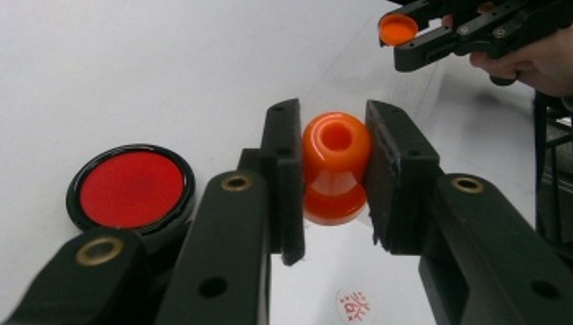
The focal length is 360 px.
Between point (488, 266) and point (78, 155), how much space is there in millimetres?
250

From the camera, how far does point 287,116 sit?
0.094 metres

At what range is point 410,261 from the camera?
216mm

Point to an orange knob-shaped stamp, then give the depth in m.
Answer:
(336,167), 0.093 m

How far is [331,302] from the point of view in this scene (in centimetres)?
19.4

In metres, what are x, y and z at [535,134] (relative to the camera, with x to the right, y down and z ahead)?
(0.237, -0.027, 0.323)

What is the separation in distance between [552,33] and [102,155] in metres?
0.312

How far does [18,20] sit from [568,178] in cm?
167.8

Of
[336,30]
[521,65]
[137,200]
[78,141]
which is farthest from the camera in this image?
[336,30]

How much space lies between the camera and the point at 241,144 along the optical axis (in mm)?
263

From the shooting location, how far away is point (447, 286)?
0.227 ft

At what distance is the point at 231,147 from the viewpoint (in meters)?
0.260

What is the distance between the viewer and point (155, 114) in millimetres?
272

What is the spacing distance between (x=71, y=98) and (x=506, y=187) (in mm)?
337

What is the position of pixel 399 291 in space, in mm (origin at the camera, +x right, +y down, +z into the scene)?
(66, 74, 202)

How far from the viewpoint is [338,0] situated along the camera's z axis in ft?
1.464

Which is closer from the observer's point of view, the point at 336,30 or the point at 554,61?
the point at 554,61

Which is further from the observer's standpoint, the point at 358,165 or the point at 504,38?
the point at 504,38
